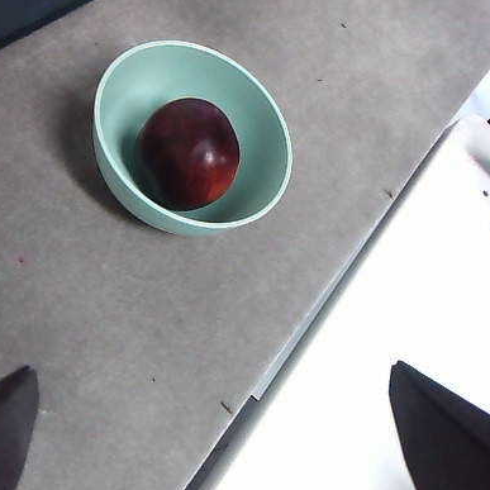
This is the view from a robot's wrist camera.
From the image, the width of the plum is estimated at 0.06 m.
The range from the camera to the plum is 0.32 m.
